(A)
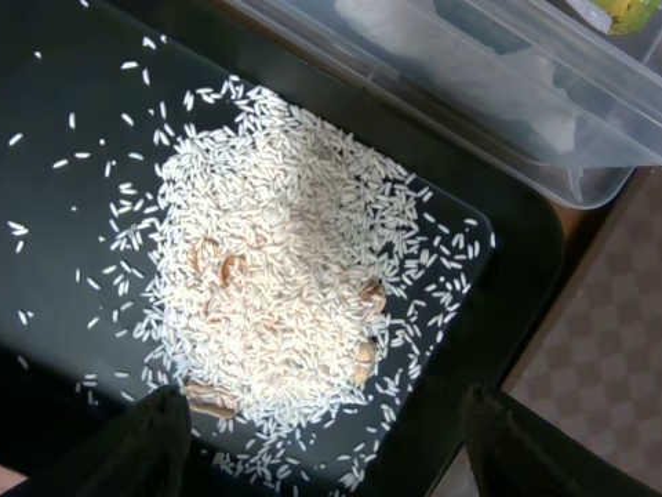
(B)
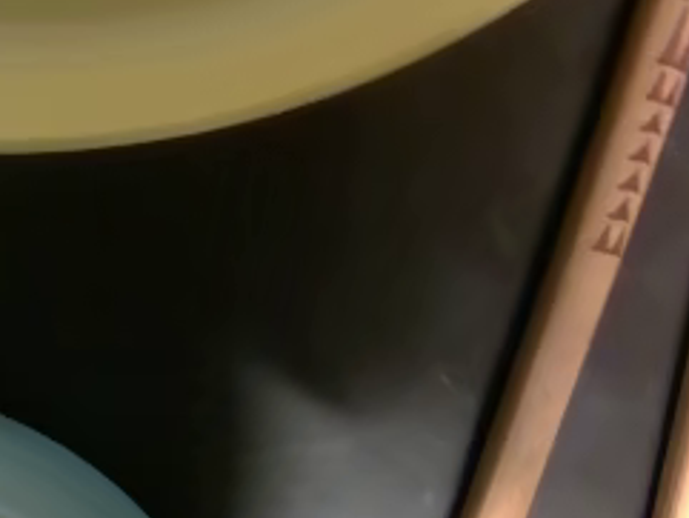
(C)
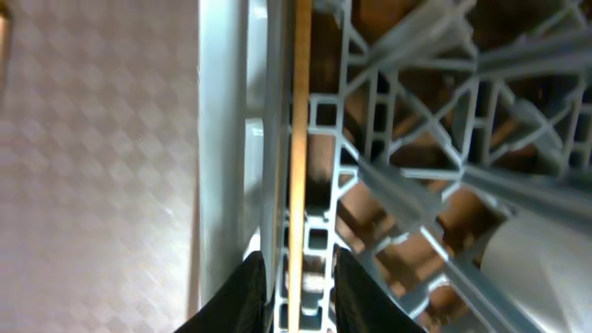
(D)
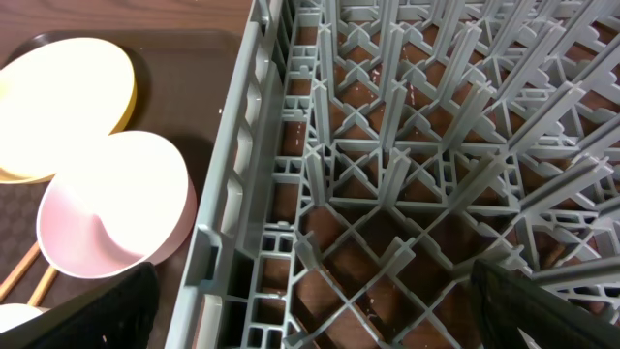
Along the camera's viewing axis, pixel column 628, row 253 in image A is 21.2 cm out.
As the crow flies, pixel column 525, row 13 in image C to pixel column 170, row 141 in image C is 19.5 cm.
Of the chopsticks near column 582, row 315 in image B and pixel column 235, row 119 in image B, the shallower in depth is pixel column 235, row 119 in image B.
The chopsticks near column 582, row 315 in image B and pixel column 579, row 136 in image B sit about 2.2 cm from each other.
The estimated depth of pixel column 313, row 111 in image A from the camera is 19.5 cm.
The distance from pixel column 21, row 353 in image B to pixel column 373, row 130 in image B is 5.1 cm.
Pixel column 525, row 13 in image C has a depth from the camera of 14.7 cm.
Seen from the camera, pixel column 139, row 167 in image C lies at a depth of 17.1 cm.
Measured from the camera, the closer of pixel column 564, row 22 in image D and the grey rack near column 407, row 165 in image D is the grey rack near column 407, row 165 in image D.
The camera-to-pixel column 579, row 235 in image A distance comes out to 21.0 cm.
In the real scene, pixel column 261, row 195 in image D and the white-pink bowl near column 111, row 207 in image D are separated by 14.3 cm, point to point.
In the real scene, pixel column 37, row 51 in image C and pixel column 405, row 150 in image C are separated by 20.7 cm, point to point.
